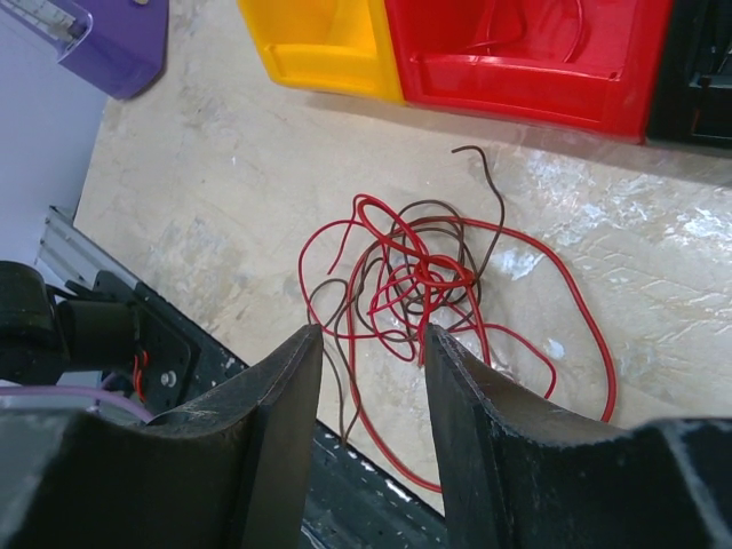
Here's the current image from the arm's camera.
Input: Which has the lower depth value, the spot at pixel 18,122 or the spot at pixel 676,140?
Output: spot at pixel 676,140
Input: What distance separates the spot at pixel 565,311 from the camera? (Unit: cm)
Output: 21.5
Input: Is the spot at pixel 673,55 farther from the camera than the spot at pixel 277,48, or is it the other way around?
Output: spot at pixel 277,48
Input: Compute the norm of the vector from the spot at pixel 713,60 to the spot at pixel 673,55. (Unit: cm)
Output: 1.2
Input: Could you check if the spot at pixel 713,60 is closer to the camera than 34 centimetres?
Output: Yes.
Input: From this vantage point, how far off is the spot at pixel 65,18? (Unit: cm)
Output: 41.4
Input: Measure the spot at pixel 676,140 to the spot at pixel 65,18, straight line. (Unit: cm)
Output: 50.8
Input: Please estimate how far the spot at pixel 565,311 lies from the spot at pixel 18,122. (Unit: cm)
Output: 64.6
